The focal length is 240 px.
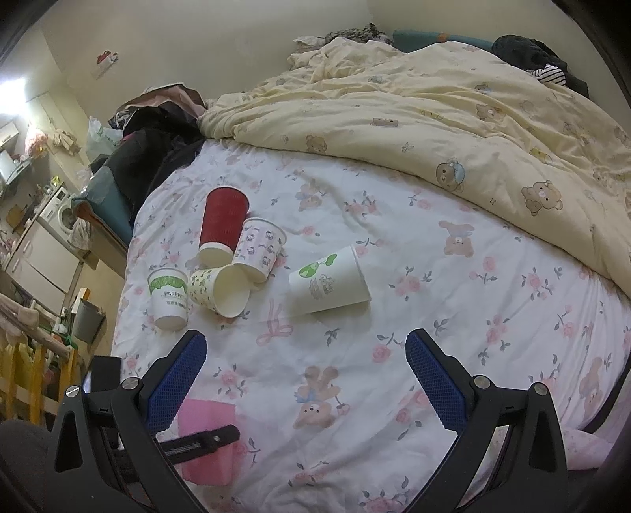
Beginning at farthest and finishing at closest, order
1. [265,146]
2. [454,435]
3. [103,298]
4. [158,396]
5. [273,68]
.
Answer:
[103,298] → [273,68] → [265,146] → [454,435] → [158,396]

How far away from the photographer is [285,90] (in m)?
0.885

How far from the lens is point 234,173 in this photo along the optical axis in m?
0.577

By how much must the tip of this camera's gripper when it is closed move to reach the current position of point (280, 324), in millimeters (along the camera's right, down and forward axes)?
(-33, 42, 176)

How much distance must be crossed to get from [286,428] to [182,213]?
525mm

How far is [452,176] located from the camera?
0.305m

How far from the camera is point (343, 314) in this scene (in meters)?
0.289

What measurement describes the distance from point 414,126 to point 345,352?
1.351 ft

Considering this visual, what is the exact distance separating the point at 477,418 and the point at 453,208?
343 millimetres

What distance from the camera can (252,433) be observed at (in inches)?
8.86

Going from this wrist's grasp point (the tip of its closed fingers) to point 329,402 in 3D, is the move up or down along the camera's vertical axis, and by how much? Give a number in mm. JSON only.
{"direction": "down", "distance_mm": 112}

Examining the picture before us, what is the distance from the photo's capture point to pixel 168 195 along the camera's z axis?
0.610m

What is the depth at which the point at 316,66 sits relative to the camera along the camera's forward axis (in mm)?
914

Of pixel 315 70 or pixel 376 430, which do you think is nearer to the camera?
pixel 376 430

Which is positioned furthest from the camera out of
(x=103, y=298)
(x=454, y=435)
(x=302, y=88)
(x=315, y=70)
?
(x=103, y=298)

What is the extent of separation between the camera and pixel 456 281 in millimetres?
254

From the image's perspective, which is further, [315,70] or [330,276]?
[315,70]

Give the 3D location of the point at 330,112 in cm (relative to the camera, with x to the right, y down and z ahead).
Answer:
(5.6, -34.1, 47.4)

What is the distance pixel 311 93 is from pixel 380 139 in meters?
0.416

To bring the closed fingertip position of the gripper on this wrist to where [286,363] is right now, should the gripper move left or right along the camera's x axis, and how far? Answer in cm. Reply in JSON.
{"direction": "left", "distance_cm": 2.5}

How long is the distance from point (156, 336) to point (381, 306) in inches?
14.31

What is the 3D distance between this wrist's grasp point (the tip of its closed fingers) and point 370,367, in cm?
15.2

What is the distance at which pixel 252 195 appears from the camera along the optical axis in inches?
19.76

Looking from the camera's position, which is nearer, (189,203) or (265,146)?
(189,203)

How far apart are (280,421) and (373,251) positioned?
0.816 feet

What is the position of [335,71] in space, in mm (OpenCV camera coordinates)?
(130, -834, 809)

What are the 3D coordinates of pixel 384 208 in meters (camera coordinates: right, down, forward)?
(0.122, -0.085, 0.356)
